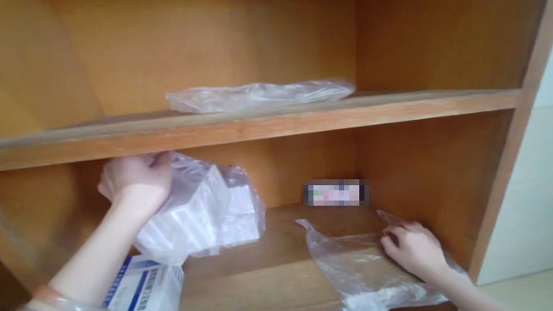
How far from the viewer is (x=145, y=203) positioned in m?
0.25

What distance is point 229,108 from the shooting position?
0.35m

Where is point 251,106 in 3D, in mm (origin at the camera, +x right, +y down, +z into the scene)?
(-30, -78, 350)

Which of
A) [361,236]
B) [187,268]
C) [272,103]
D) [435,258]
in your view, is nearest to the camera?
[272,103]

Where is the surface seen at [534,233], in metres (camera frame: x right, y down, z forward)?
(0.850, 0.341, 0.881)

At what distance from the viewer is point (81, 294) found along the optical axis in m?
0.20

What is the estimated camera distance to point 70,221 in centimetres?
32.9

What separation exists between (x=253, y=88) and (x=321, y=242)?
0.37m

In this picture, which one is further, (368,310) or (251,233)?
(251,233)

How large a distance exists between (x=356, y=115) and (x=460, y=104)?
0.11m

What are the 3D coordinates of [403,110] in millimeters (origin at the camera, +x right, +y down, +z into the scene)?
(120, -56, 271)

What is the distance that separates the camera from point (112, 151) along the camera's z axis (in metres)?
0.23

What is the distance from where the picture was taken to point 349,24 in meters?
0.57

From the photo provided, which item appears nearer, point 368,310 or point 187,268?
point 368,310

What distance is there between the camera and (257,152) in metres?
0.64

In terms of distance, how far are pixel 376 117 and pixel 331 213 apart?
1.368 feet

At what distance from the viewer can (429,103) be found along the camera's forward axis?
0.28 m

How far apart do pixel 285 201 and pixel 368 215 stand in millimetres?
198

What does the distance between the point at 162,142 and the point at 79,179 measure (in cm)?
22.8

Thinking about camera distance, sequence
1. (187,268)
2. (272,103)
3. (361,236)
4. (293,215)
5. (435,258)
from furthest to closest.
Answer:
1. (293,215)
2. (361,236)
3. (187,268)
4. (435,258)
5. (272,103)

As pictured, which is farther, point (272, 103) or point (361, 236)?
point (361, 236)

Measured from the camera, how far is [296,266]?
1.462 ft

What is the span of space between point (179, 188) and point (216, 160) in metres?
0.32
